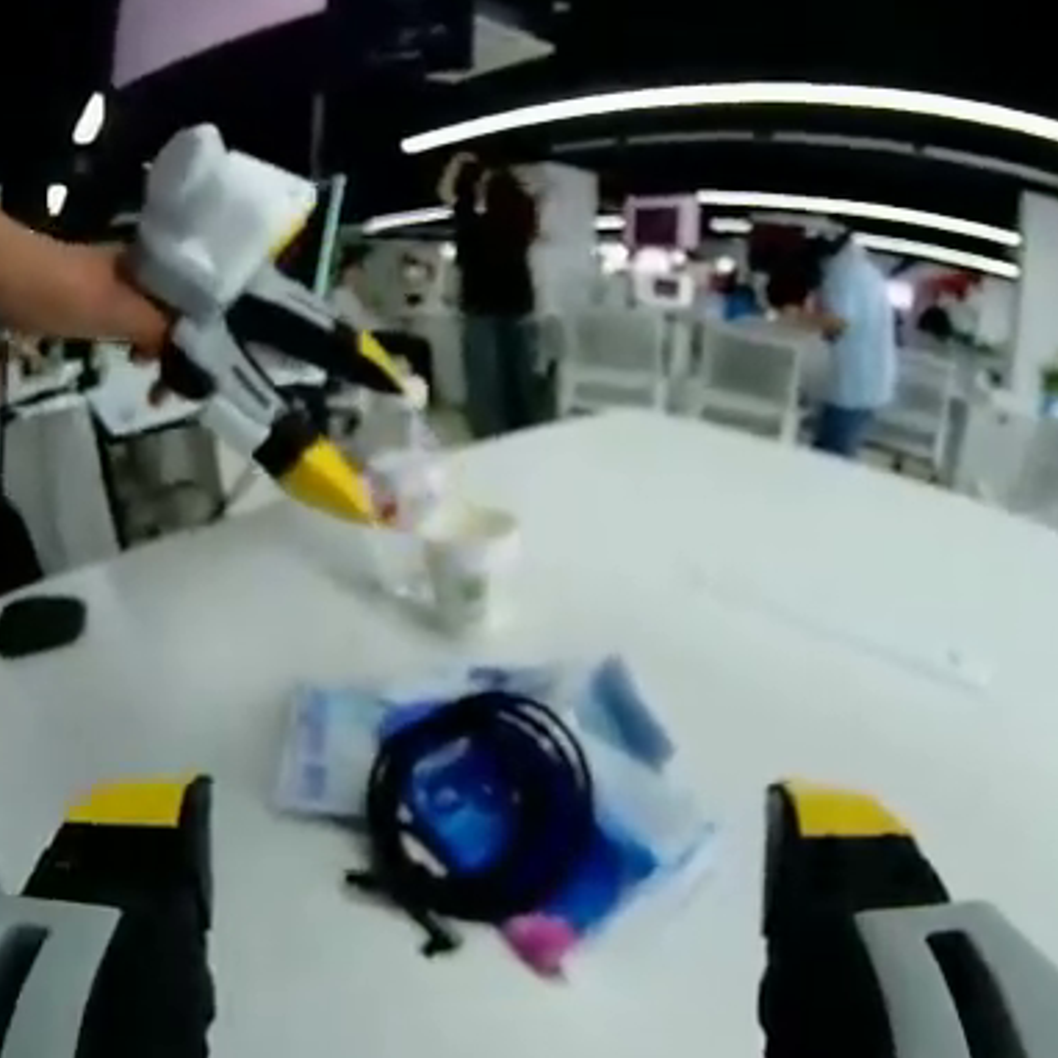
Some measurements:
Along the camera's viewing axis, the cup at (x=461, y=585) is 41.4 centimeters out.
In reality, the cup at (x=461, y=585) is 6.1 centimeters wide.
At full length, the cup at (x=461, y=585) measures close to 9.7 centimeters.
